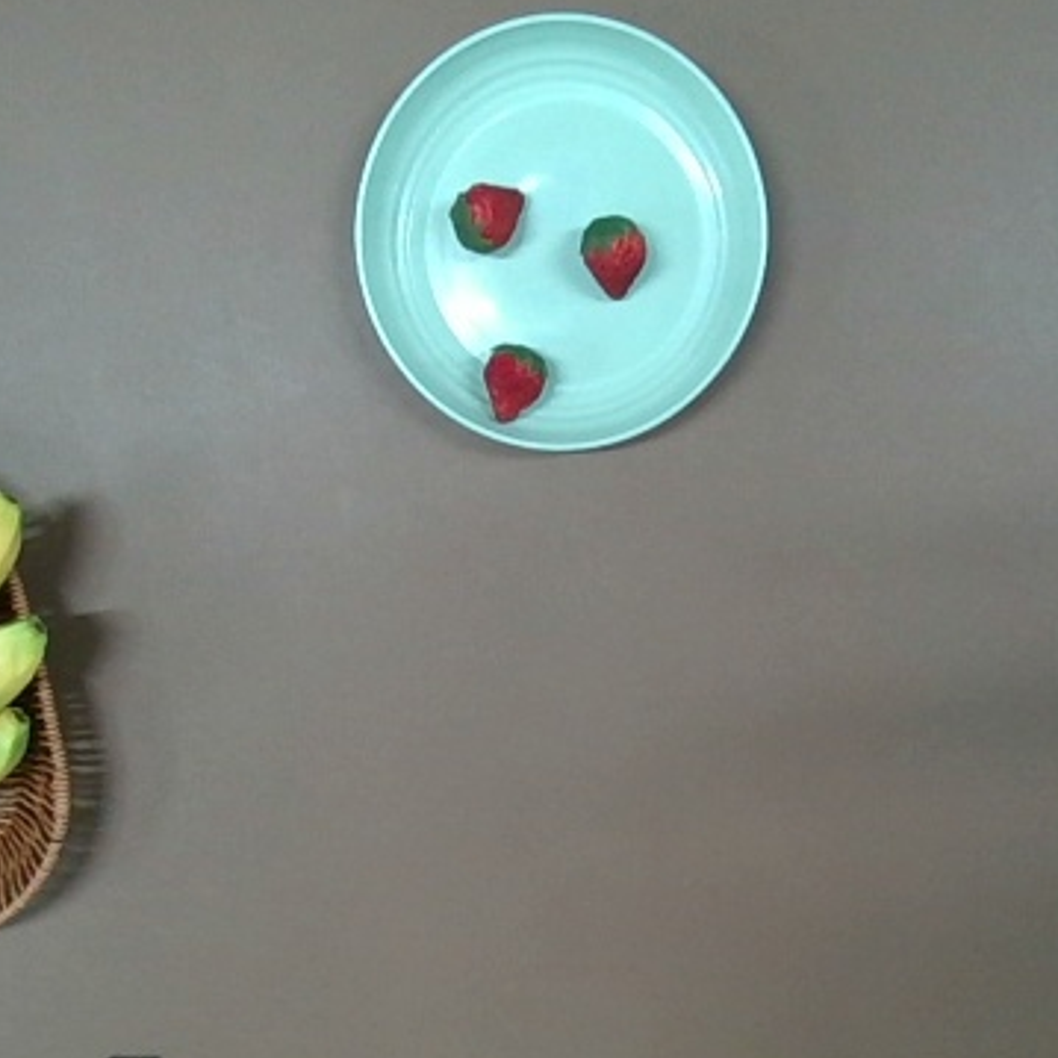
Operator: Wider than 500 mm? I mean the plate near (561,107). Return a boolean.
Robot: false
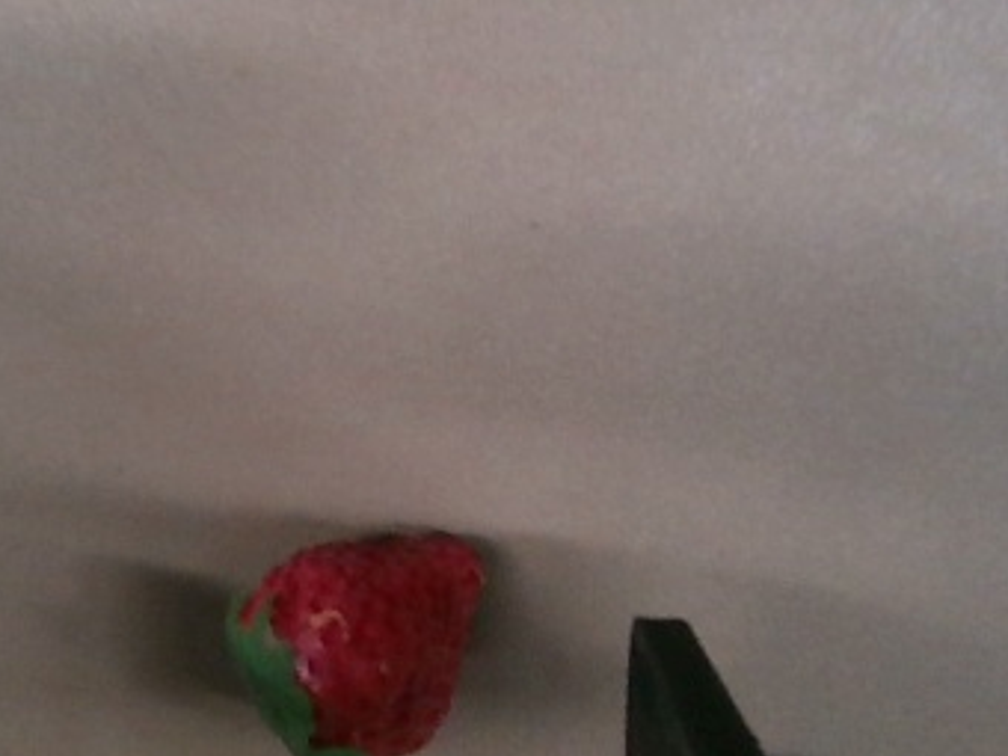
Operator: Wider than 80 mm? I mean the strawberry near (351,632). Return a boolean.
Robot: false
